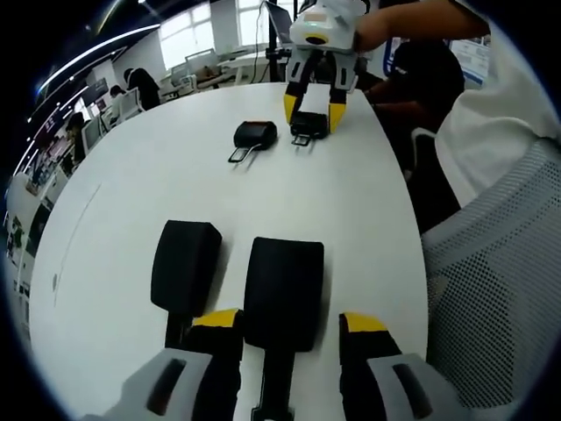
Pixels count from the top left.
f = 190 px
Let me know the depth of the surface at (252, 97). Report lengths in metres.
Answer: It's 0.348 m away.
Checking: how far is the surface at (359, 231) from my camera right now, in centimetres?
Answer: Roughly 16.0 cm from the viewpoint.
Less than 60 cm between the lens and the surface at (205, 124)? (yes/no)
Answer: yes
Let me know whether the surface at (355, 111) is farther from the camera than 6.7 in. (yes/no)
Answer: yes
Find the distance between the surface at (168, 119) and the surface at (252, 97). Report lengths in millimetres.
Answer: They're about 211 mm apart.
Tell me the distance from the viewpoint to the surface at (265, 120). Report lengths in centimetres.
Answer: I'd estimate 27.4 cm.
